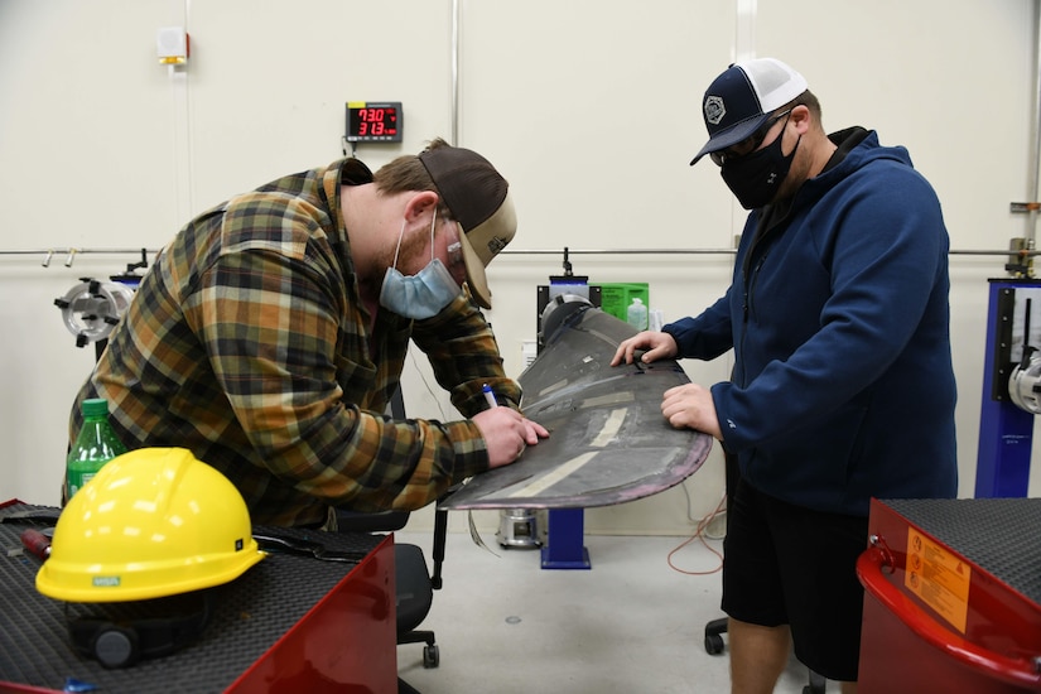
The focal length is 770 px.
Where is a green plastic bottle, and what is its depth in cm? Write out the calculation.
Location: (91, 446)
Endpoints: (67, 501), (106, 400)
Size in pixels = √((106 − 67)² + (501 − 400)²) = 108 px
Actual size ≈ 14.8 cm
Distance from the camera = focal length × actual size / size in pixels = 770 × 14.8 / 108 = 105.5 cm
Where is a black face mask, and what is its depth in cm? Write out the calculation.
Location: (758, 173)
Endpoints: (733, 193), (801, 138)
Size in pixels = √((801 − 733)² + (193 − 138)²) = 87 px
Actual size ≈ 15.9 cm
Distance from the camera = focal length × actual size / size in pixels = 770 × 15.9 / 87 = 140.7 cm
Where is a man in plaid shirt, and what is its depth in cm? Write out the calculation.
Location: (323, 336)
Endpoints: (73, 438), (512, 234)
Size in pixels = √((512 − 73)² + (438 − 234)²) = 484 px
Actual size ≈ 71.1 cm
Distance from the camera = focal length × actual size / size in pixels = 770 × 71.1 / 484 = 113.1 cm
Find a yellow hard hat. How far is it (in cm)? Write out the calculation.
Location: (148, 531)
Endpoints: (37, 574), (244, 506)
Size in pixels = √((244 − 37)² + (574 − 506)²) = 218 px
Actual size ≈ 22.3 cm
Distance from the camera = focal length × actual size / size in pixels = 770 × 22.3 / 218 = 78.8 cm
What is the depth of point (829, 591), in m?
1.354
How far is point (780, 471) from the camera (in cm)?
139.4
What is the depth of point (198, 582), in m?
0.774
